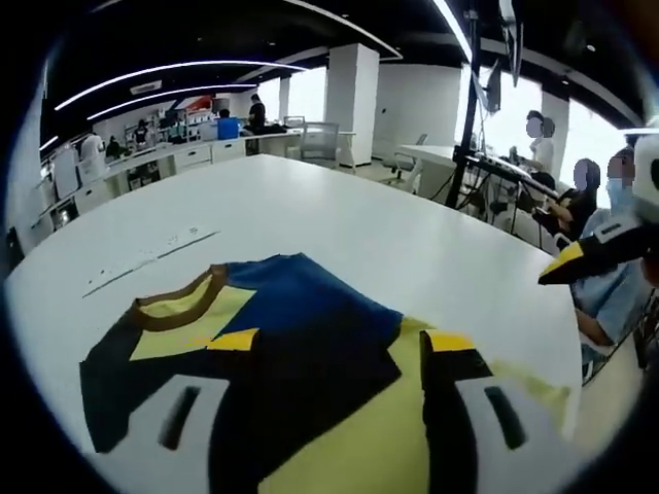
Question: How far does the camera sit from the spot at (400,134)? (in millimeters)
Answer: 4424

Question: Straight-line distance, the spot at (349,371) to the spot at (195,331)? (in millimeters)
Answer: 147

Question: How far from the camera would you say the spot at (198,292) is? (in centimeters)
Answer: 20.3

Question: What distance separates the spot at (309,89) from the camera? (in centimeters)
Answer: 462.1

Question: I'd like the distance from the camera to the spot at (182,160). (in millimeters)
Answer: 1575

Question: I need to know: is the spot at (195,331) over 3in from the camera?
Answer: Yes

